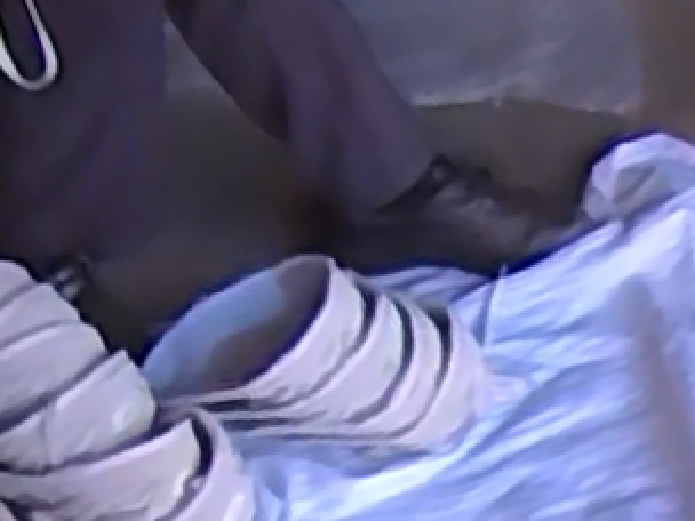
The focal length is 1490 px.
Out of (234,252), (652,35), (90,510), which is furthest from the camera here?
(652,35)

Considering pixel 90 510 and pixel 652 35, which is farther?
pixel 652 35

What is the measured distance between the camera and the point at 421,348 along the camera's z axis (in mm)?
1168

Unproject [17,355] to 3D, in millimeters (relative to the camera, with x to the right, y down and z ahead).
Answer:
(-233, 67, 1086)

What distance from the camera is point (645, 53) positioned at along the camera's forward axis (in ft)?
5.025

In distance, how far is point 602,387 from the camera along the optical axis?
1.276 meters

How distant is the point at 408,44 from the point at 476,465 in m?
0.543

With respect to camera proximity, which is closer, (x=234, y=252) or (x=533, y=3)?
(x=234, y=252)

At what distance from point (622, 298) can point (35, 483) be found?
528mm

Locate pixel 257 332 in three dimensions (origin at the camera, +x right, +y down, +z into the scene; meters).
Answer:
(-0.071, 0.058, 1.205)

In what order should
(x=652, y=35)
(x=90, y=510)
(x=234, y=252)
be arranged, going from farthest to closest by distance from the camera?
1. (x=652, y=35)
2. (x=234, y=252)
3. (x=90, y=510)

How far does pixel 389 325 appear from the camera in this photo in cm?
115.6

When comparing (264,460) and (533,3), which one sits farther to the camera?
(533,3)

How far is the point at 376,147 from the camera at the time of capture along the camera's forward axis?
140.0 cm

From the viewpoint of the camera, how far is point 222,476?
1131 millimetres

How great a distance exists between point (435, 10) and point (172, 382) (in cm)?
56.2

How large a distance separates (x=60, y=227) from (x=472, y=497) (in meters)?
0.385

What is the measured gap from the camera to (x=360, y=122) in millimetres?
1366

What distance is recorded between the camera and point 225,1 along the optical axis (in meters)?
1.103

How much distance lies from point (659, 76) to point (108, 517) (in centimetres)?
75.4

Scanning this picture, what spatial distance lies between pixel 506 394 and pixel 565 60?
1.414ft

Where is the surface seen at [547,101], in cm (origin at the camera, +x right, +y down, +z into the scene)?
(20.6, -16.4, 151.6)

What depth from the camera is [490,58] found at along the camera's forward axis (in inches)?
60.41
